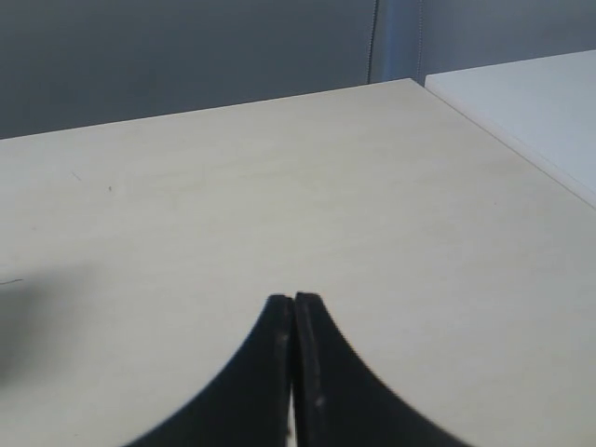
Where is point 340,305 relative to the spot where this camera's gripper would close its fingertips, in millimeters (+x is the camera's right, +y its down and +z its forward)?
(36, 49, 247)

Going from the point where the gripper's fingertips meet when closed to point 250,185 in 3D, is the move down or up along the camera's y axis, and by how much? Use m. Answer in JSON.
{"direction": "up", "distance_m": 0.053}

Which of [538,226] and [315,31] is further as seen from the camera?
[315,31]

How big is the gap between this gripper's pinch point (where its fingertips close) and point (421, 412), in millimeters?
216

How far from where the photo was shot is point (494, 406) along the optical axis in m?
0.295

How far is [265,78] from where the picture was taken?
0.890 metres

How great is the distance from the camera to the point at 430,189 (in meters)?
0.492

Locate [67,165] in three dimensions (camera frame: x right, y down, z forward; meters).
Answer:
(-0.278, -0.048, 0.562)

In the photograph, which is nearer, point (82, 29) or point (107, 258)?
point (107, 258)

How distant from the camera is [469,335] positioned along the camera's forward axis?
0.340m

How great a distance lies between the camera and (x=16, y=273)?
0.408 metres

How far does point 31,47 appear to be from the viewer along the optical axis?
2.572 ft

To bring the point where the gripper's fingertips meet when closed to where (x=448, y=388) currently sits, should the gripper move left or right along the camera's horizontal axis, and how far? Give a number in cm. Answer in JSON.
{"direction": "right", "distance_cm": 10.1}

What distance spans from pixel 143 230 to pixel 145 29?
0.493 metres

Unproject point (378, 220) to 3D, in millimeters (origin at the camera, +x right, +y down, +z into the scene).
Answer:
(81, 15, 452)

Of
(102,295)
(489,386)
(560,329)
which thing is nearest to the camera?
(489,386)

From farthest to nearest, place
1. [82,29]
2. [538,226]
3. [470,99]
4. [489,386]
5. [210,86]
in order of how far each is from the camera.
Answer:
[210,86]
[82,29]
[470,99]
[538,226]
[489,386]

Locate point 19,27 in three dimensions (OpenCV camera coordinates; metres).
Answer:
(-0.459, -0.293, 0.765)

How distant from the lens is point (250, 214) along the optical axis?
46.7 cm

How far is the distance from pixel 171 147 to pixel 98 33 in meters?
0.347

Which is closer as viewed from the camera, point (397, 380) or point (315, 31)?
point (397, 380)

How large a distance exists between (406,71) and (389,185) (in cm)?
51.7

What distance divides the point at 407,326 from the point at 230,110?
0.441m

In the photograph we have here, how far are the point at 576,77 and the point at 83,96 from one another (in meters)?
0.824

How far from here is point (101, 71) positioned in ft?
2.708

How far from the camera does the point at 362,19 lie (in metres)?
0.869

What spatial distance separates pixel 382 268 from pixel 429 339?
0.077 metres
